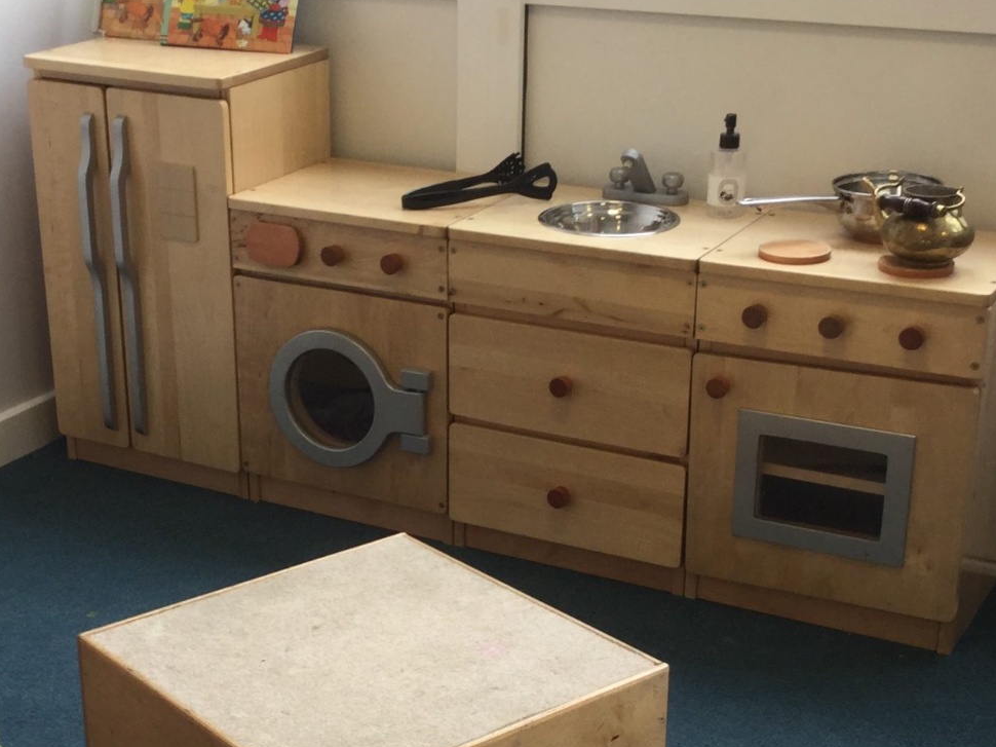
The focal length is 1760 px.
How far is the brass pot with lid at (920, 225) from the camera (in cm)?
309.2
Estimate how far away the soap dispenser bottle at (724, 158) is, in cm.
354.3
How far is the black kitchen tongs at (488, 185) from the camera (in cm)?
371.1
